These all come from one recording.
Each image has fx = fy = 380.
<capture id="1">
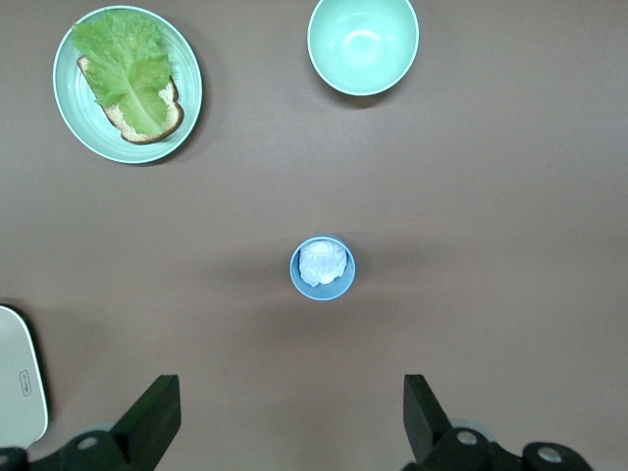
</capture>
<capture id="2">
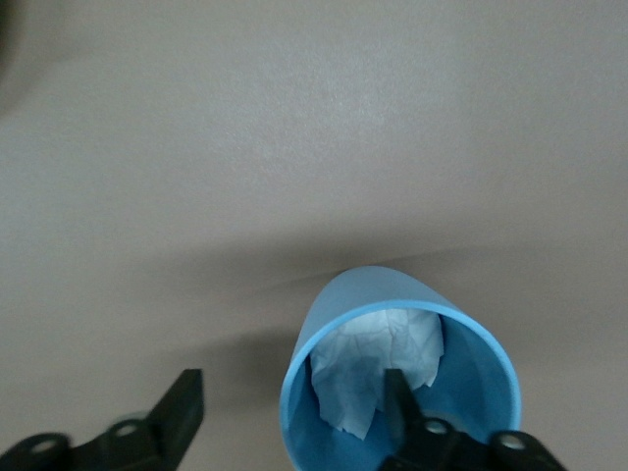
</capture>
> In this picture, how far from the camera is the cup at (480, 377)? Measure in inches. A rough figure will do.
6
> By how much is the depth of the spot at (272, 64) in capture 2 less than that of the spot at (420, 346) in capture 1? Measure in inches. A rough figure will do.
15
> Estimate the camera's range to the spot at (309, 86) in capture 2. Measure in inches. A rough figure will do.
8
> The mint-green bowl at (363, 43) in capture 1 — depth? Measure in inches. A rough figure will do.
20
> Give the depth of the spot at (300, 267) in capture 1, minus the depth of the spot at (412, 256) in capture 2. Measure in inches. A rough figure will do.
13
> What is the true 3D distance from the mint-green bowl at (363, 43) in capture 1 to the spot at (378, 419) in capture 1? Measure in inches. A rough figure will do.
22
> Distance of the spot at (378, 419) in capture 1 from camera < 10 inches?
nope
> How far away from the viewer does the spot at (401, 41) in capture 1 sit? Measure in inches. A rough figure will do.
19
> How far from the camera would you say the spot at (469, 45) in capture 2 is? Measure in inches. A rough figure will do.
8
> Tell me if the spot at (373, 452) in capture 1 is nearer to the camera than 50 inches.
yep
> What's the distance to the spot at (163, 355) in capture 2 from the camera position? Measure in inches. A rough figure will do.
9
